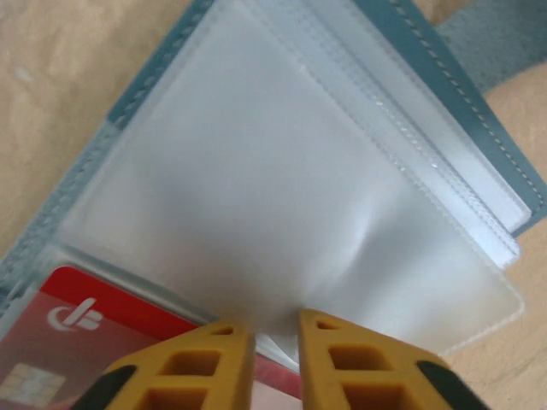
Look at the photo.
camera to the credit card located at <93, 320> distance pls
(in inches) 3.1
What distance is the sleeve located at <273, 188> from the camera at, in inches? 3.0
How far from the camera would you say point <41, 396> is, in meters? 0.081
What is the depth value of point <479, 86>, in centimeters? 8.0
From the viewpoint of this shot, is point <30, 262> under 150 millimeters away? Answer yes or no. yes
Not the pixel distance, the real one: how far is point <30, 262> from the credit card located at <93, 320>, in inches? 0.8
